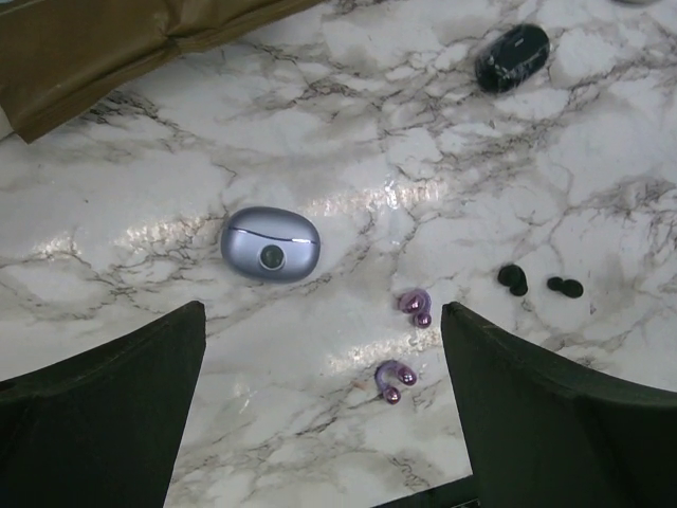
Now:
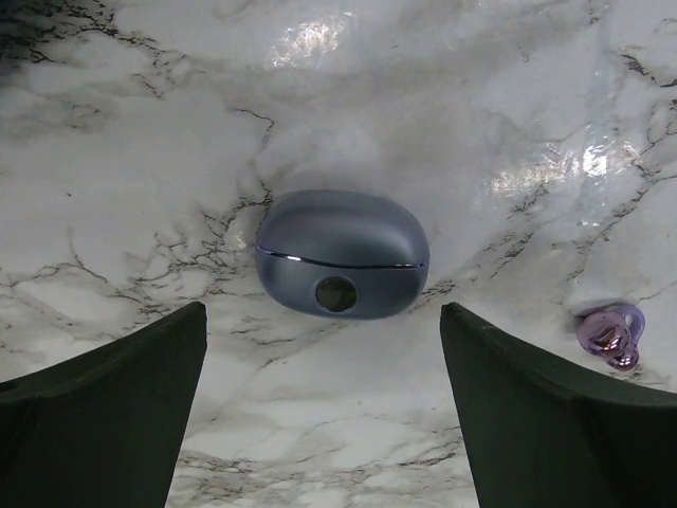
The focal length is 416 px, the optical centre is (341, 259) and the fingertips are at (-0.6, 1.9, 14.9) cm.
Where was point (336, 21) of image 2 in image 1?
[275, 133]
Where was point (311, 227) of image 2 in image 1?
[260, 217]
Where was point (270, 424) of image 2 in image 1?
[197, 401]
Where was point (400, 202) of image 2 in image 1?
[304, 216]
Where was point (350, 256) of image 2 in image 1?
[281, 233]
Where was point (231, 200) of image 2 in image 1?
[202, 215]
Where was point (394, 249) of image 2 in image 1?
[304, 233]
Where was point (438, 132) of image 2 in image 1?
[321, 189]
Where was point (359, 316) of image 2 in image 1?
[282, 277]
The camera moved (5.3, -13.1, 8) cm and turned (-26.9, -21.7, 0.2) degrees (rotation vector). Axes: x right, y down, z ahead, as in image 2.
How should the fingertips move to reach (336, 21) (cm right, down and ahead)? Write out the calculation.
Same point in image 1: (275, 133)
Lens distortion: small
Corrected for the turn = (275, 133) rotated by (26.9, 21.7, -0.2) degrees = (442, -145)
Disparity in y = -145 - 21 = -166 px
Pixels from centre = -145 - 259 = -404 px
Depth = (focal length · move down - pixels from centre · move ahead) / disparity = (416 · (-13.1) - (-404) · 8) / (-166) = (-5449.6 - (-3232)) / (-166) = -2217.6 / (-166) = 13.4 cm
Right of the camera = (x - centre x) · depth / focal length = (336 - 341) · 13.4 / 416 = -0.2 cm
Down from the camera = (y - centre y) · depth / focal length = (21 - 259) · 13.4 / 416 = -7.7 cm
Offset = (right, down, depth) - fingertips = (-0.2, -7.7, 13.4) - (-0.6, 1.9, 14.9) = (0.4, -9.6, -1.5) cm
If I closed now, would that point be between the fingertips? no
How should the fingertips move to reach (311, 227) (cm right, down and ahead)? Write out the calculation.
Same point in image 1: (260, 217)
Lens distortion: small
Corrected for the turn = (260, 217) rotated by (26.9, 21.7, -0.2) degrees = (422, -10)
Disparity in y = -10 - 227 = -237 px
Pixels from centre = -10 - 259 = -269 px
Depth = (focal length · move down - pixels from centre · move ahead) / disparity = (416 · (-13.1) - (-269) · 8) / (-237) = (-5449.6 - (-2152)) / (-237) = -3297.6 / (-237) = 13.9 cm
Right of the camera = (x - centre x) · depth / focal length = (311 - 341) · 13.9 / 416 = -1.0 cm
Down from the camera = (y - centre y) · depth / focal length = (227 - 259) · 13.9 / 416 = -1.1 cm
Offset = (right, down, depth) - fingertips = (-1.0, -1.1, 13.9) - (-0.6, 1.9, 14.9) = (-0.4, -3.0, -1.0) cm
If I closed now, would that point be between the fingertips? no
